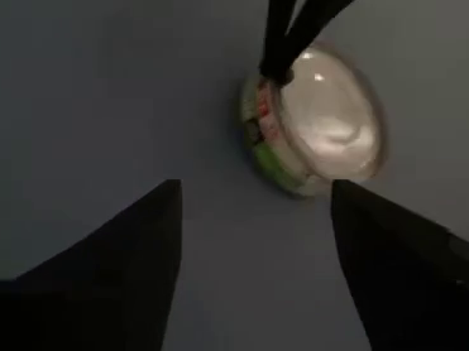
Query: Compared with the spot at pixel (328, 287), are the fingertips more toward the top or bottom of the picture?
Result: The fingertips are closer to the top edge than the spot at pixel (328, 287).
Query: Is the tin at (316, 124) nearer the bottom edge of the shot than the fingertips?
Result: No.
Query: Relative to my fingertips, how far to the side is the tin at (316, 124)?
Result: Just about 44 mm to the right.
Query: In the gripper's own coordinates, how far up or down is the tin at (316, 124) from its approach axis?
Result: Move the gripper 23 mm down.
